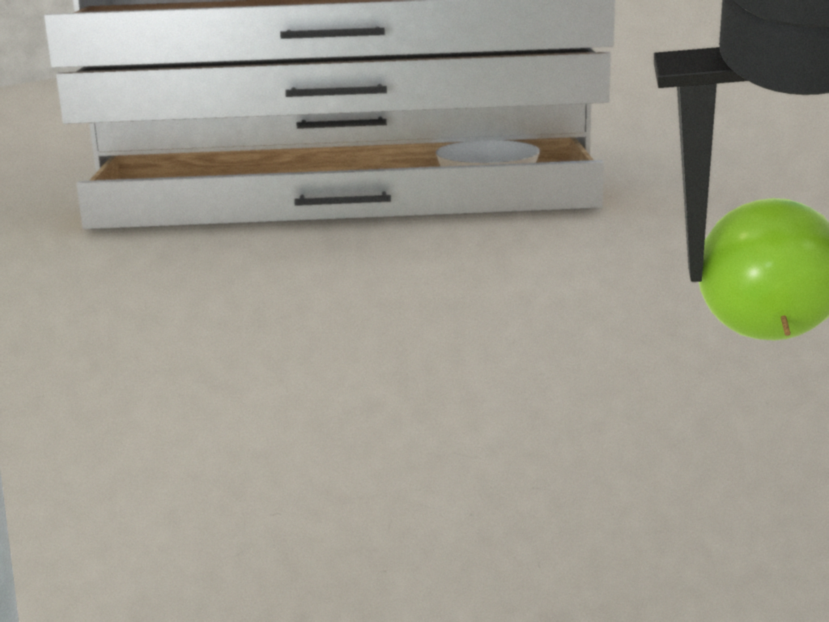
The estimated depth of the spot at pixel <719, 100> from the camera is 2.7 metres.
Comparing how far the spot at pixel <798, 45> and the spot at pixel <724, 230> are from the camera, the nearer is the spot at pixel <798, 45>.
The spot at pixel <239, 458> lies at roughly 1.1 metres from the camera.
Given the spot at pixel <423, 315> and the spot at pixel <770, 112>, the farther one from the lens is the spot at pixel <770, 112>.
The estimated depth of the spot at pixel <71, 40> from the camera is 1.7 metres.
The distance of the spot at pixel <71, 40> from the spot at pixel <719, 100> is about 1.6 metres.
